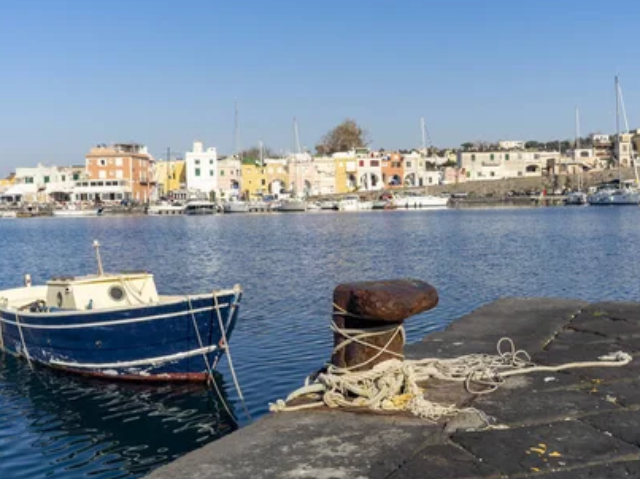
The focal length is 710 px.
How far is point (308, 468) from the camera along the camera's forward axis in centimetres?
408

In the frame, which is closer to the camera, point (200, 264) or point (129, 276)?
point (129, 276)

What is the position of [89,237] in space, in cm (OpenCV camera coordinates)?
(-2112, -22, 6724)

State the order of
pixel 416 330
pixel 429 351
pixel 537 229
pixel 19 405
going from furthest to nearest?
1. pixel 537 229
2. pixel 416 330
3. pixel 19 405
4. pixel 429 351

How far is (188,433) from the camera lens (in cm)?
1115

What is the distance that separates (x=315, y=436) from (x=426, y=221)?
73.8m

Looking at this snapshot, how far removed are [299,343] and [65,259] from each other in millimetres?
31836

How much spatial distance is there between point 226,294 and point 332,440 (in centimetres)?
910

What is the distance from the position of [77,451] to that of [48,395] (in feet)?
12.1

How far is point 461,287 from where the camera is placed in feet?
83.1

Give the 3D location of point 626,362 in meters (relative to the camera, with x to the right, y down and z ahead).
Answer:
(2.71, 1.09, 6.16)

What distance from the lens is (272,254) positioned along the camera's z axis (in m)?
41.8

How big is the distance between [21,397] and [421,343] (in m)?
9.17

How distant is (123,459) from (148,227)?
71.1m

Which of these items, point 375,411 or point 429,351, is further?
point 429,351

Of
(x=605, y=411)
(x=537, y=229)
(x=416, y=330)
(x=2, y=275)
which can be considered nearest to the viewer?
(x=605, y=411)

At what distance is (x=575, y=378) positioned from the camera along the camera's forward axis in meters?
5.86

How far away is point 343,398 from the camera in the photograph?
530 cm

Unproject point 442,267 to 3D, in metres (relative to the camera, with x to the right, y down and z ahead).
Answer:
(5.58, 1.27, 32.26)

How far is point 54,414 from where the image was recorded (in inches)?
497

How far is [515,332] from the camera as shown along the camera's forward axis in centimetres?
798

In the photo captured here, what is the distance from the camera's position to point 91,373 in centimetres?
1445

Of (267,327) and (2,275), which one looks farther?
(2,275)
